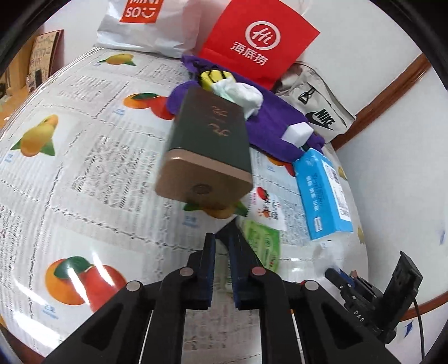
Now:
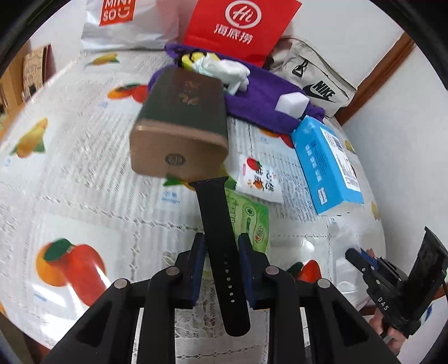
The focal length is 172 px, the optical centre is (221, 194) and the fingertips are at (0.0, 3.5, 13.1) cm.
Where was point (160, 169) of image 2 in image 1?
[185, 195]
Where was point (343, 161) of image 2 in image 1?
[339, 193]
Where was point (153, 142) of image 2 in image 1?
[185, 171]
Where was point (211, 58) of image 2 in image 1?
[232, 82]
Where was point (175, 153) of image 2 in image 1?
[204, 184]
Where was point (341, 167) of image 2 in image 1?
[337, 199]
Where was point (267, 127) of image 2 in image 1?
[275, 156]
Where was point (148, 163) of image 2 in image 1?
[175, 189]
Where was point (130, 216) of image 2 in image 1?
[152, 239]
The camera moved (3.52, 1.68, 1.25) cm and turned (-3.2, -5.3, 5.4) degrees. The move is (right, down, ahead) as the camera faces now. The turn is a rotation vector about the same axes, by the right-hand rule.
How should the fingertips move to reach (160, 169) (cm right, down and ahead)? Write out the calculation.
Same point in image 1: (185, 195)
Lens distortion: too large to triangulate
Depth by eye ≈ 15.0 cm
Right of the camera ≈ -5.6 cm
Down from the camera ≈ -2.3 cm
From the fingertips = (right, down, depth) - fingertips = (-5.6, -2.3, 15.0) - (0.0, 3.5, 13.1) = (-5.6, -5.8, 1.9) cm
Between the fingers? no
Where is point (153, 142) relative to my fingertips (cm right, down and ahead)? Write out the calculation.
Same point in image 1: (185, 171)
Lens distortion: too large to triangulate
Depth by eye ≈ 12.0 cm
Right of the camera ≈ -5.2 cm
Down from the camera ≈ -4.0 cm
From the fingertips = (right, down, depth) - fingertips = (-5.2, -4.0, 12.0) - (0.0, 3.5, 13.1) = (-5.2, -7.5, -1.1) cm
Between the fingers? no
